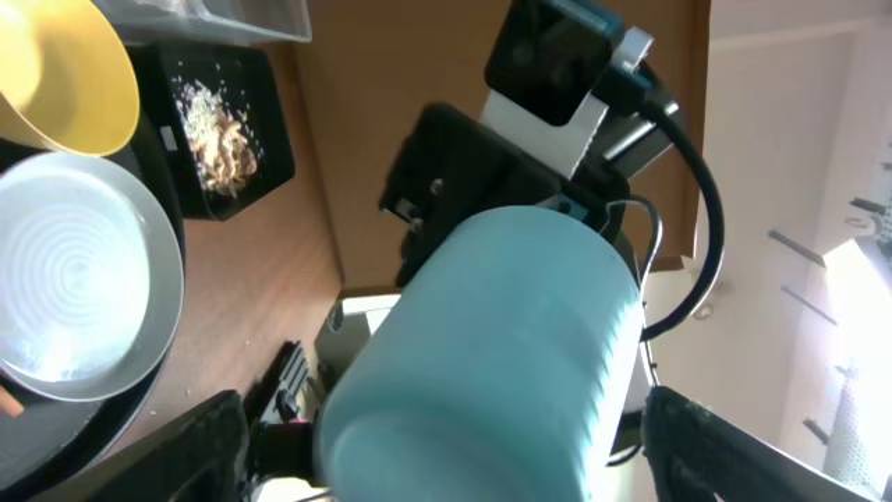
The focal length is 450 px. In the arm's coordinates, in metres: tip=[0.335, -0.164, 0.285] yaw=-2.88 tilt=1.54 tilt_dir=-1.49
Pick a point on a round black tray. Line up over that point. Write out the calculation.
Round black tray: at (60, 437)
Where the gripper would land: (442, 412)
Gap right in the picture ≈ 0.168 m (measured in the arm's xy plane; from this camera angle, the point appears left of the landing spot)
Gap up in the picture ≈ 0.120 m (measured in the arm's xy plane; from this camera angle, the point appears below the landing spot)
Picture right, in the arm's axes = (cos(yaw), sin(yaw)) = (cos(-2.88), sin(-2.88)) = (-0.966, -0.259)
Picture up, in the arm's axes = (-sin(yaw), cos(yaw)) = (0.259, -0.966)
Move = gap right * picture right + gap up * picture up = 0.168 * (-0.966, -0.259) + 0.120 * (0.259, -0.966) = (-0.131, -0.159) m
New position = tip + move = (0.335, -0.164) + (-0.131, -0.159) = (0.204, -0.323) m
Distance to move = sqrt((-0.131)^2 + (-0.159)^2) = 0.206 m
Lined up to begin with (within 0.02 m)? 0.206 >= 0.02, so no
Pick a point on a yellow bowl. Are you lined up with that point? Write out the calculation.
Yellow bowl: at (70, 92)
Where the gripper would land: (442, 412)
Gap right in the picture ≈ -0.020 m
Gap up in the picture ≈ 0.296 m
Picture right, in the arm's axes = (cos(yaw), sin(yaw)) = (cos(-2.88), sin(-2.88)) = (-0.966, -0.259)
Picture up, in the arm's axes = (-sin(yaw), cos(yaw)) = (0.259, -0.966)
Move = gap right * picture right + gap up * picture up = -0.020 * (-0.966, -0.259) + 0.296 * (0.259, -0.966) = (0.096, -0.281) m
New position = tip + move = (0.335, -0.164) + (0.096, -0.281) = (0.431, -0.445) m
Distance to move = sqrt(0.096^2 + (-0.281)^2) = 0.297 m
Lined up (within 0.02 m)? 0.297 >= 0.02, so no
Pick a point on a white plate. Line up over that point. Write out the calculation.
White plate: at (91, 265)
Where the gripper would land: (442, 412)
Gap right in the picture ≈ 0.093 m (measured in the arm's xy plane; from this camera angle, the point appears left of the landing spot)
Gap up in the picture ≈ 0.223 m
Picture right, in the arm's axes = (cos(yaw), sin(yaw)) = (cos(-2.88), sin(-2.88)) = (-0.966, -0.259)
Picture up, in the arm's axes = (-sin(yaw), cos(yaw)) = (0.259, -0.966)
Move = gap right * picture right + gap up * picture up = 0.093 * (-0.966, -0.259) + 0.223 * (0.259, -0.966) = (-0.032, -0.240) m
New position = tip + move = (0.335, -0.164) + (-0.032, -0.240) = (0.303, -0.404) m
Distance to move = sqrt((-0.032)^2 + (-0.240)^2) = 0.242 m
Lined up to begin with (within 0.02 m)? 0.242 >= 0.02, so no
